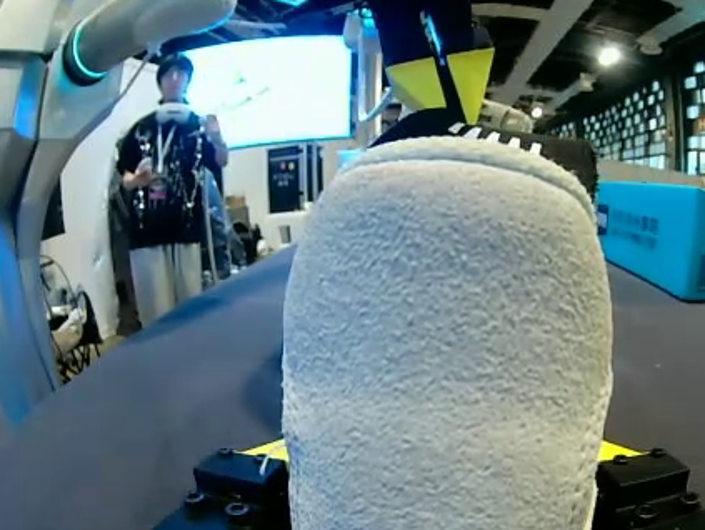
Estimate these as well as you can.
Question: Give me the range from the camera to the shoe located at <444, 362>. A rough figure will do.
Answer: 49 millimetres

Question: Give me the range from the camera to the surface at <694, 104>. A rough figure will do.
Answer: 3266 millimetres

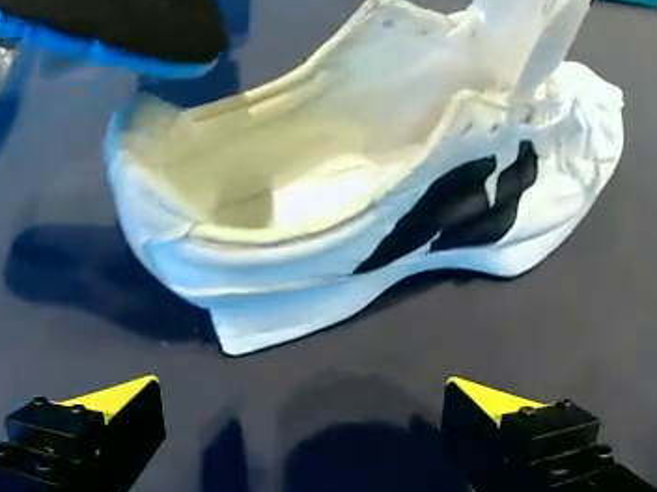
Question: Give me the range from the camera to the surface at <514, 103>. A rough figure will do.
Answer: 120 millimetres

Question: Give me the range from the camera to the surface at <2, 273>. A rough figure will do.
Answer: 223 millimetres

